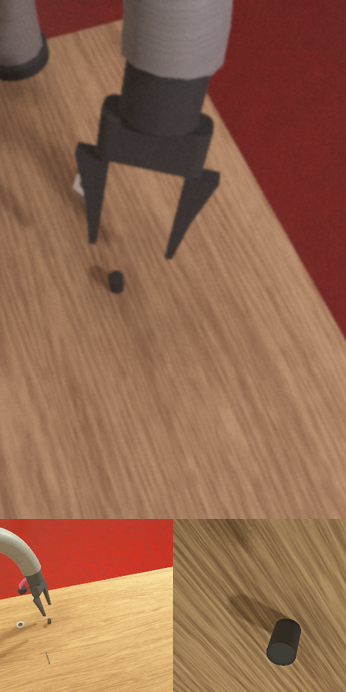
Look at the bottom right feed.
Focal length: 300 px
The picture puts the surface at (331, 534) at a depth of 5.6in.
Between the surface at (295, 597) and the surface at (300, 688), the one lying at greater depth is the surface at (300, 688).
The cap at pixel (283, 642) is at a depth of 6.2in.
